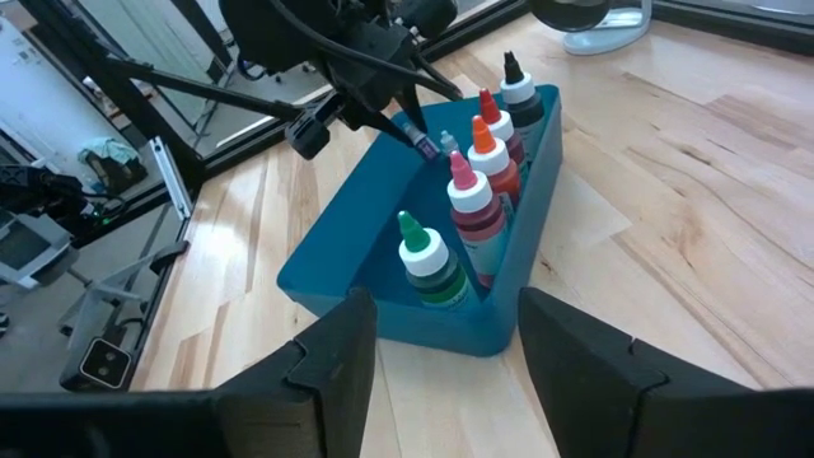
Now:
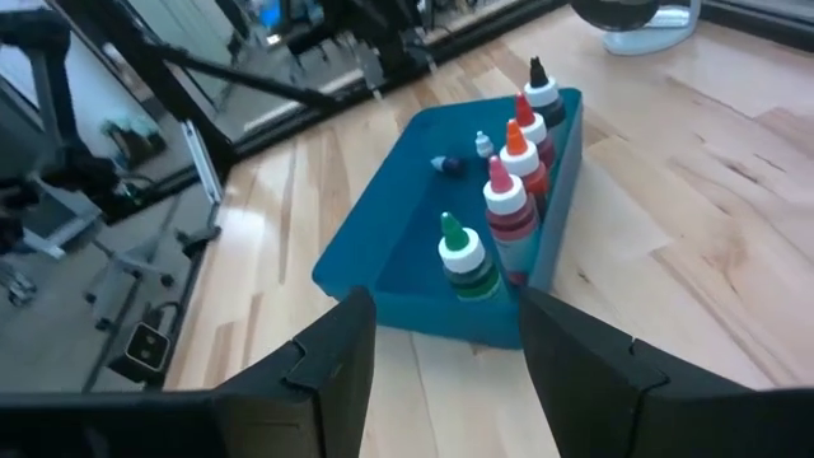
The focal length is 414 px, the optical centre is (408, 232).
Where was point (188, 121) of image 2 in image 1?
[157, 137]
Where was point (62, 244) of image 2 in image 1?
[34, 274]
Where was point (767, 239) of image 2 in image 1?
[721, 217]
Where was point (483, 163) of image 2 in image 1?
[448, 161]
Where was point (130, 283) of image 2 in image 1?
[108, 311]
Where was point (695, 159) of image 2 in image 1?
[651, 147]
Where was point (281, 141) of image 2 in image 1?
[254, 156]
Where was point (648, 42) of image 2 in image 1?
[604, 42]
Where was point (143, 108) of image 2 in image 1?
[122, 136]
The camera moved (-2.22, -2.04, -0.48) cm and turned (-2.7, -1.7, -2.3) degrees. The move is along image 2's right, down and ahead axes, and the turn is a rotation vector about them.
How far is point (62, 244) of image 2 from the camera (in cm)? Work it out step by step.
In image 1: (34, 274)
Lens distortion: small
Without the rotation = (34, 274) rotated by (2.7, 1.7, 2.3) degrees = (56, 239)
Shift in x = 56 − 62 = -6 px, too small to triangulate
Depth by eye ≈ 191.3 cm
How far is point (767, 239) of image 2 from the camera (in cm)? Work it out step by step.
In image 1: (721, 217)
Lens distortion: small
Without the rotation = (721, 217) rotated by (2.7, 1.7, 2.3) degrees = (742, 210)
Shift in y = 210 − 239 = -29 px
Pixels from centre = 210 − 232 = -22 px
Depth = (focal length × move down − pixels from centre × move ahead) / shift = (414 × (-2.04) − (-22) × (-0.48)) / (-29) = (-844.56 − 10.56) / (-29) = -855.12 / (-29) = 29.5 cm
